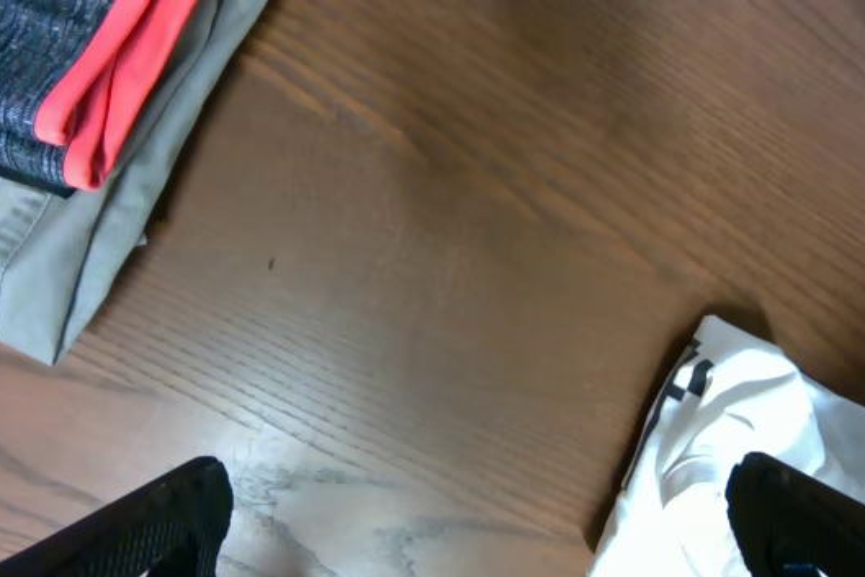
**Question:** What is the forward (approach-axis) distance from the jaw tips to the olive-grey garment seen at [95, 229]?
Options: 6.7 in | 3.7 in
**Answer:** 6.7 in

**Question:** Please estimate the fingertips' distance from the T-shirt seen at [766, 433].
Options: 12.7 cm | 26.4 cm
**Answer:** 26.4 cm

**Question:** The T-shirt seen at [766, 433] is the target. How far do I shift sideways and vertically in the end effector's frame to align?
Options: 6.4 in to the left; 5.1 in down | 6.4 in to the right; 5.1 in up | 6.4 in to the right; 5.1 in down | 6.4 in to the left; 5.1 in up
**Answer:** 6.4 in to the right; 5.1 in down

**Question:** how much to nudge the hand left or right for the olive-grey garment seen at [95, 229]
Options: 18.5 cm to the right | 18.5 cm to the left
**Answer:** 18.5 cm to the left

